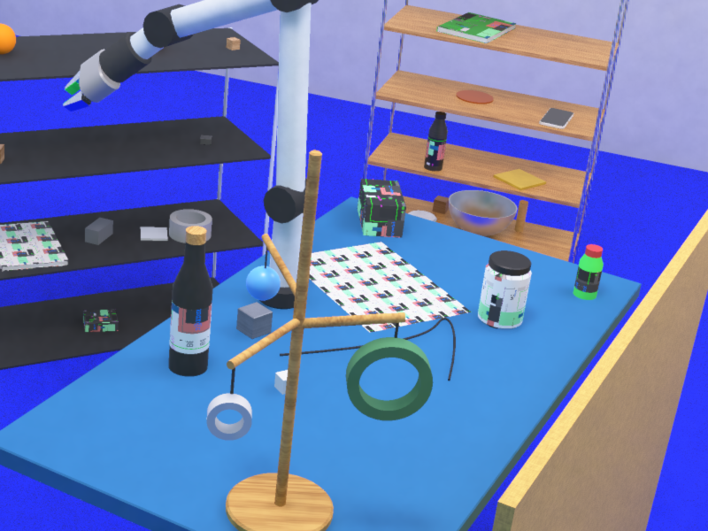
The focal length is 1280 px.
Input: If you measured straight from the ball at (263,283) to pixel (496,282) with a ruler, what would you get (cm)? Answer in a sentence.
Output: distance from the ball at (263,283) to pixel (496,282) is roughly 67 cm
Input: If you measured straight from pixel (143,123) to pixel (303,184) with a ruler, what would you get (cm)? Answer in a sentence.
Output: distance from pixel (143,123) to pixel (303,184) is roughly 134 cm
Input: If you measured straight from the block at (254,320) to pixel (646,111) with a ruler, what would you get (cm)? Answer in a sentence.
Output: distance from the block at (254,320) to pixel (646,111) is roughly 318 cm
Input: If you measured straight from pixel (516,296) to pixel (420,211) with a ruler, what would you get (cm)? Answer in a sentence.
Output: distance from pixel (516,296) to pixel (420,211) is roughly 151 cm
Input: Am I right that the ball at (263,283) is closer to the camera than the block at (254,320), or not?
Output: yes
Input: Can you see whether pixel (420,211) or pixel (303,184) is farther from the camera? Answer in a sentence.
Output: When pixel (420,211) and pixel (303,184) are compared by camera distance, the farther is pixel (420,211).
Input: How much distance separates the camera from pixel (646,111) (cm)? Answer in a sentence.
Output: From the viewpoint of this photo, pixel (646,111) is 488 cm away.
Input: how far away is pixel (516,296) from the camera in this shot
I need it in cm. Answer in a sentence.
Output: The distance between the lens and pixel (516,296) is 215 cm.
